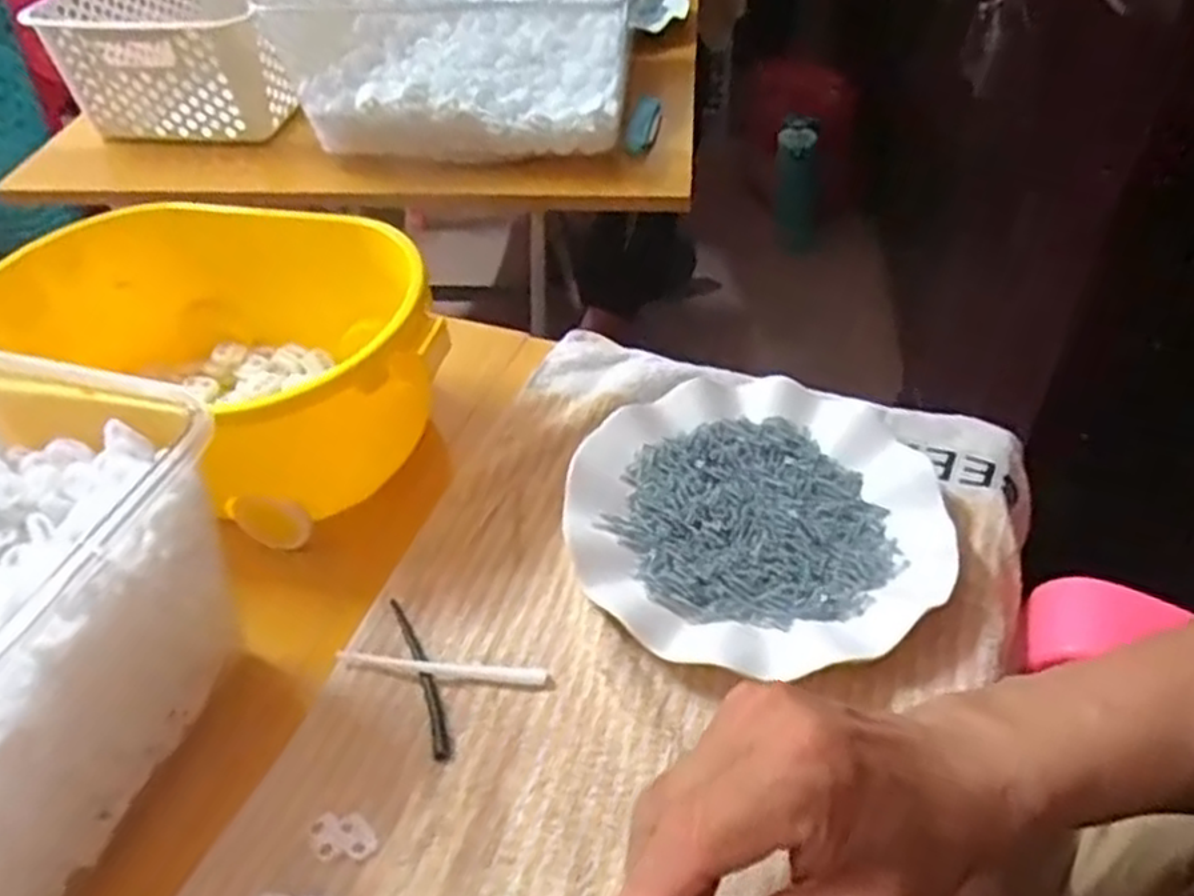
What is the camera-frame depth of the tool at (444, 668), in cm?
40.8
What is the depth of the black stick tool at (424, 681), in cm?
40.7
